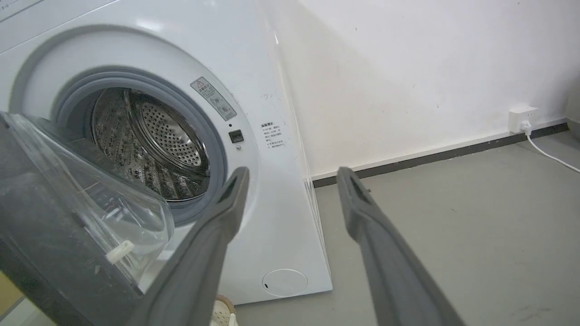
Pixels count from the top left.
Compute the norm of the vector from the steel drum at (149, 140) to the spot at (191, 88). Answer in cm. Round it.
Approximately 55 cm.
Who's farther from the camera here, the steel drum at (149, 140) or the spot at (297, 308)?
The steel drum at (149, 140).
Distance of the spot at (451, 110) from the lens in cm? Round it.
Approximately 88 cm.
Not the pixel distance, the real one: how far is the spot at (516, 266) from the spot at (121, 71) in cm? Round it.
Approximately 95 cm.
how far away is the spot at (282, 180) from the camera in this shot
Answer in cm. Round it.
Approximately 43 cm.
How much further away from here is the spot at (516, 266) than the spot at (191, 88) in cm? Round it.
Approximately 15 cm.
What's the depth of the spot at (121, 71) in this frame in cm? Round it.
Approximately 36 cm.
